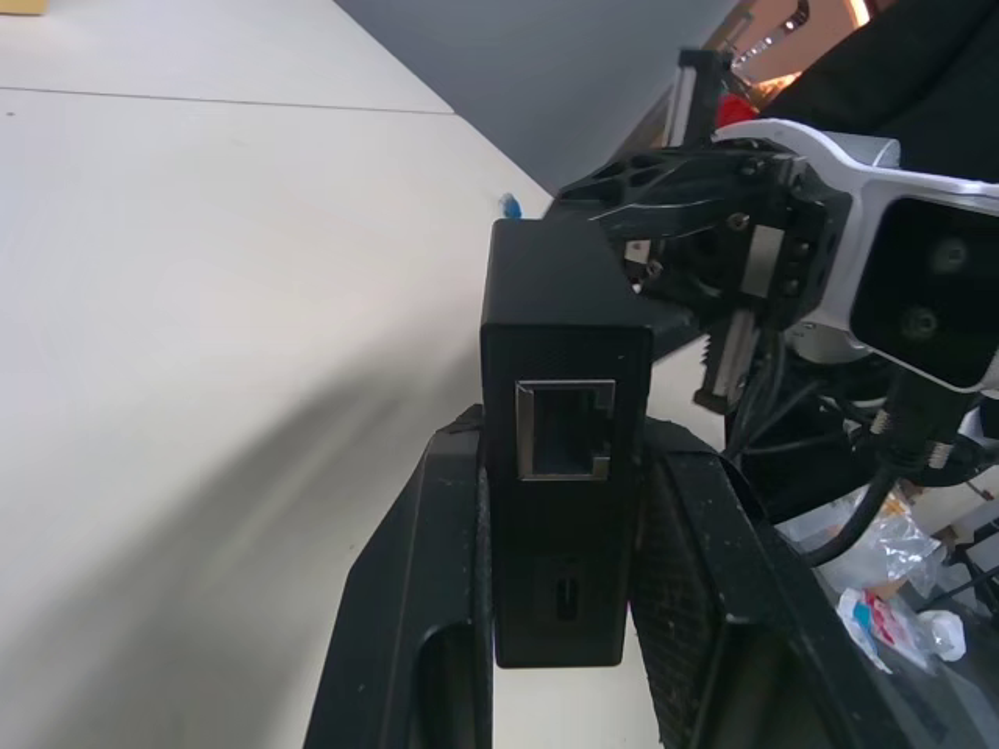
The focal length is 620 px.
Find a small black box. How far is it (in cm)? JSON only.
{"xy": [567, 336], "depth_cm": 7.3}
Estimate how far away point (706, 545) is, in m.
0.064
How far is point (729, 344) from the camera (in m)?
0.169
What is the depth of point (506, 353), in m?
0.074
